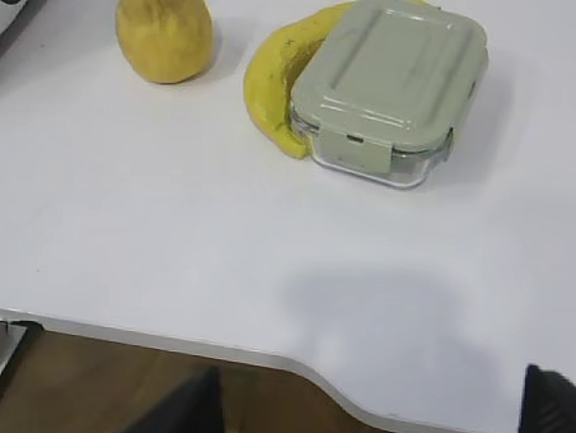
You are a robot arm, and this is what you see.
If columns are counted from the image's left edge, is the pear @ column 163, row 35's column number minus the banana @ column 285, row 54's positive or negative?
Negative
Would shifting the banana a little to the left in the picture bring it closer to the pear there?
Yes
